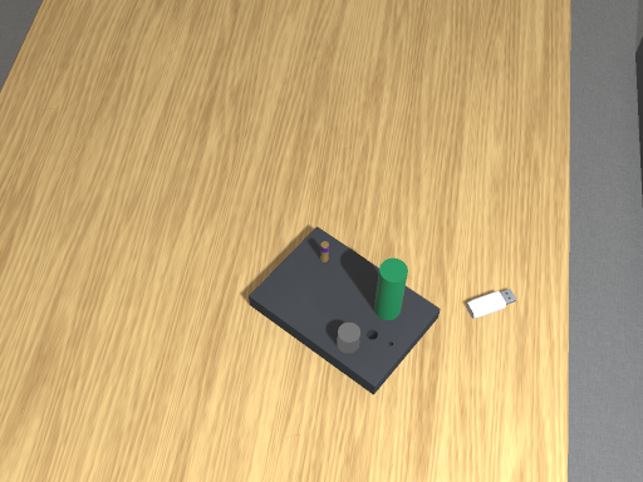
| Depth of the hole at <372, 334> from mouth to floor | 11 mm |
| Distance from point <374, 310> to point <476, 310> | 92 mm |
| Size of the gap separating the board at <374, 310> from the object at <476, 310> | 28 mm |
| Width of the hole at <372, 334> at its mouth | 10 mm |
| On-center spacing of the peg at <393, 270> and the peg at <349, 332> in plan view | 49 mm |
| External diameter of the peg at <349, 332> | 19 mm |
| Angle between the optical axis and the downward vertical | 34 degrees |
